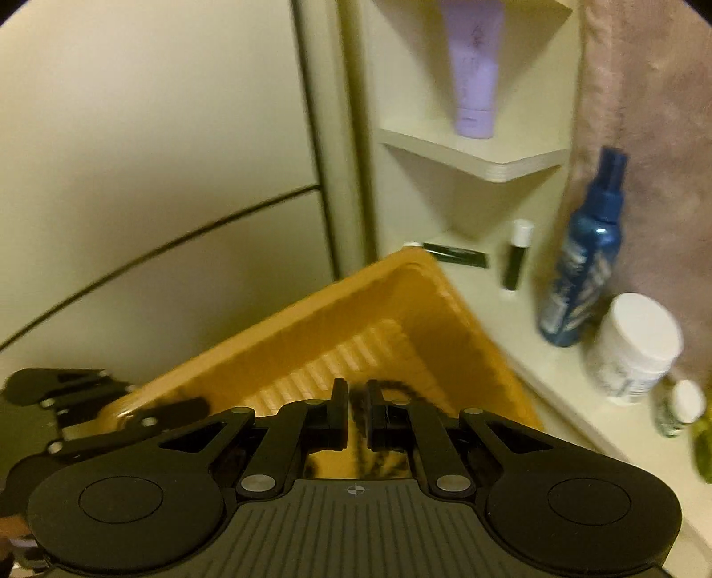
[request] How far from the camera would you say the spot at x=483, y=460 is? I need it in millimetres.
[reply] 66 millimetres
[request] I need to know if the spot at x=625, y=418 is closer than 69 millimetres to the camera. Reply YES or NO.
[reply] NO
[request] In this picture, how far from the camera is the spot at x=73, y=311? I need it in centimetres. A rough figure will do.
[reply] 39 centimetres
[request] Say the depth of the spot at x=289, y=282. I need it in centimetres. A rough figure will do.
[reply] 61 centimetres
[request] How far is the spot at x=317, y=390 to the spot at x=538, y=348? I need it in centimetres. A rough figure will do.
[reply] 17 centimetres
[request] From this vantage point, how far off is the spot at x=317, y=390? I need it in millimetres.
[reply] 251 millimetres
